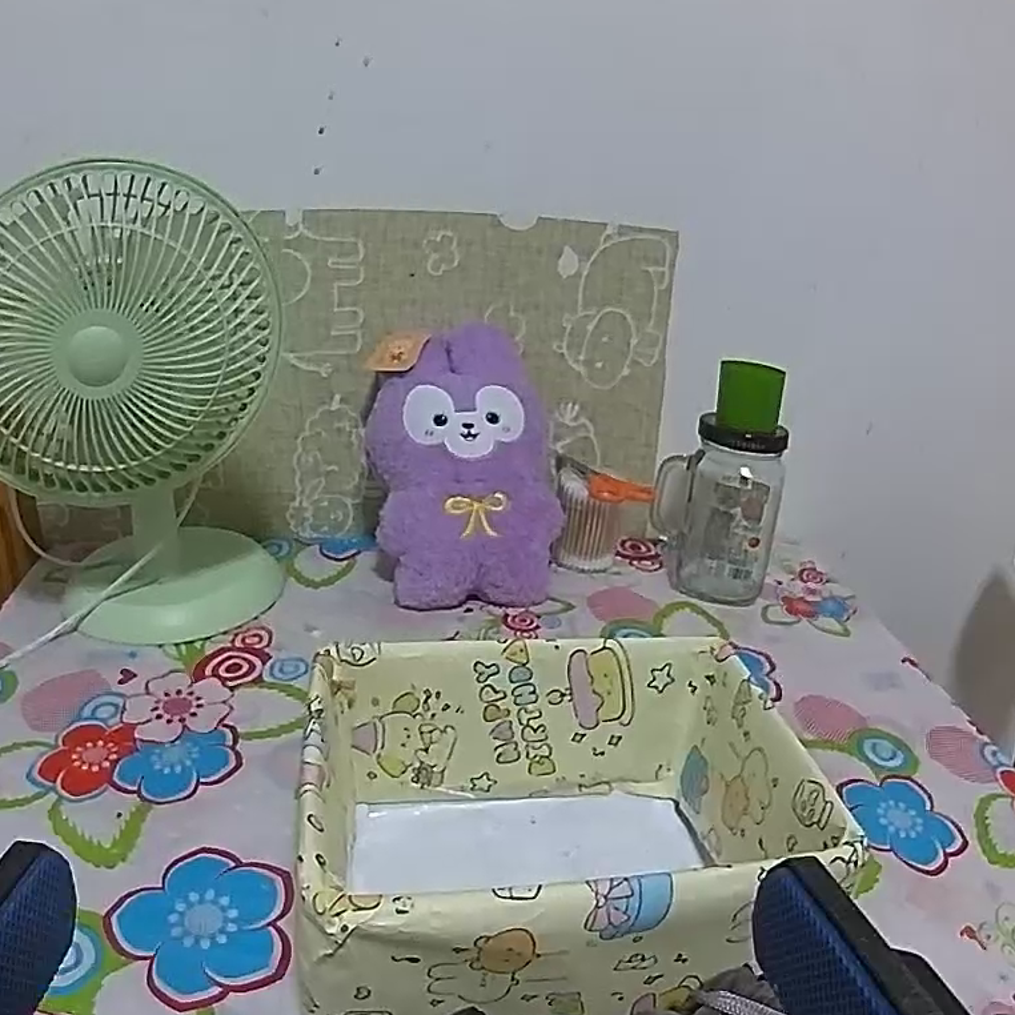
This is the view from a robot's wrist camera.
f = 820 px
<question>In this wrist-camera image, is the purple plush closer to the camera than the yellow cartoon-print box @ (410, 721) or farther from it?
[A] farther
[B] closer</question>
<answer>A</answer>
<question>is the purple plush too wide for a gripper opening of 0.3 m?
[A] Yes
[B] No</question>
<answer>B</answer>
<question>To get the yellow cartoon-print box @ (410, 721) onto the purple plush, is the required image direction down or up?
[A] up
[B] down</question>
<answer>A</answer>
